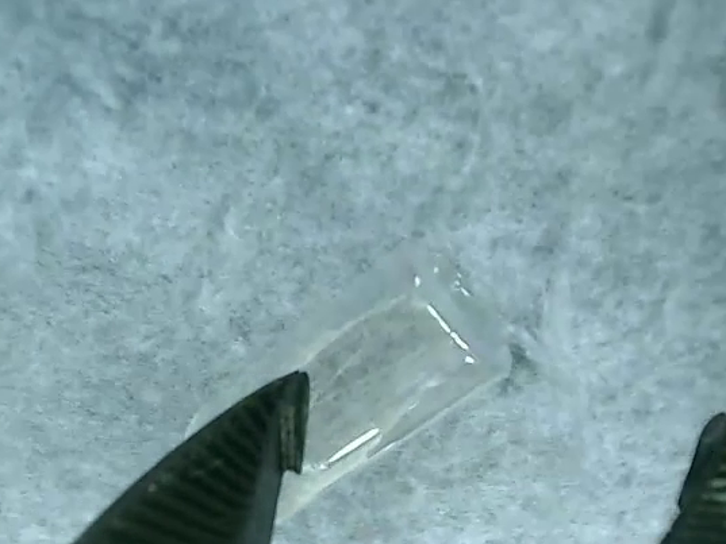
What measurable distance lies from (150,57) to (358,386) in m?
0.107

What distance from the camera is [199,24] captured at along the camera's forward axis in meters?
0.134

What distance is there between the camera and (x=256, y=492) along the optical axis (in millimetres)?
95

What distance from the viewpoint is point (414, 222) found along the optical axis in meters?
0.158

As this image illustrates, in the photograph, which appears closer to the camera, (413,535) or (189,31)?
(189,31)

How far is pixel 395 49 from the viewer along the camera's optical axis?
0.447 ft

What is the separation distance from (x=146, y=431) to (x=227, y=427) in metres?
0.103

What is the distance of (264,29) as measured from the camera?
0.134m

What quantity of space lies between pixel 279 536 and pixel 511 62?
177 mm

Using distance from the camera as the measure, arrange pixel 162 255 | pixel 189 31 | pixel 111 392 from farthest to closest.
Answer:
pixel 111 392 → pixel 162 255 → pixel 189 31

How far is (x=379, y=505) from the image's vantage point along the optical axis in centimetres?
21.2

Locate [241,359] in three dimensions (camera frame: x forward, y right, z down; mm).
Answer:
(180, -36, 26)

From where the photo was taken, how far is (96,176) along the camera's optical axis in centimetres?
15.1

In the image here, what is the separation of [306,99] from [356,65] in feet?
0.045

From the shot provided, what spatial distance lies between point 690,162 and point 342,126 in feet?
0.278

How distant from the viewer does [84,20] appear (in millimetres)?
133

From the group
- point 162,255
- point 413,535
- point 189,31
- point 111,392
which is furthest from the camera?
point 413,535

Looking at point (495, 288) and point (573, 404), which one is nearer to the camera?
point (495, 288)

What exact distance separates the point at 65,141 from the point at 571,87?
0.119m

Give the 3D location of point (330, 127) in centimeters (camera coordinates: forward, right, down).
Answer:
(14.5, -0.8, -3.4)

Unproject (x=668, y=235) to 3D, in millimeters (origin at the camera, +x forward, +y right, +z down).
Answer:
(160, 79, -9)

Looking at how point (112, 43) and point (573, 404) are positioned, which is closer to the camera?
point (112, 43)

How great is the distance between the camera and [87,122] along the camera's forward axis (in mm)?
144
